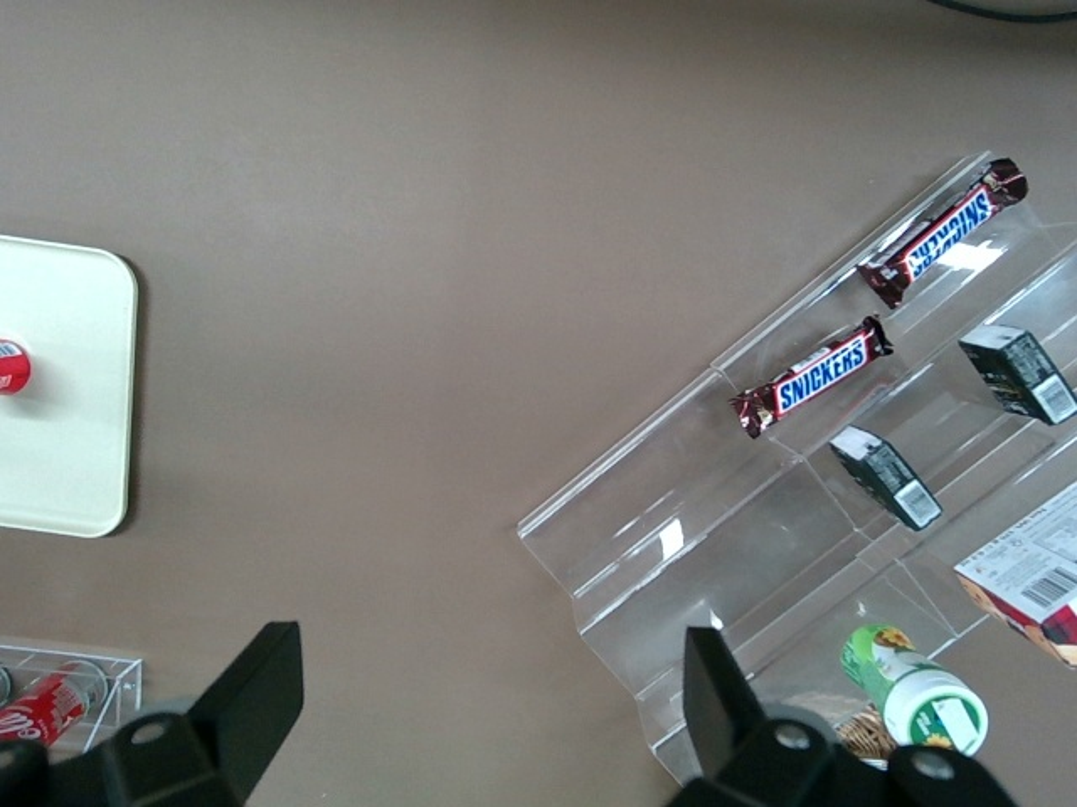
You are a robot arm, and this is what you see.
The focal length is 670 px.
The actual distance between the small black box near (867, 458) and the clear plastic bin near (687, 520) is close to 18.0 centimeters.
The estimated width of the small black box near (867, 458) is 3.6 centimeters.
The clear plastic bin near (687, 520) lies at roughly 60.1 centimeters from the camera.
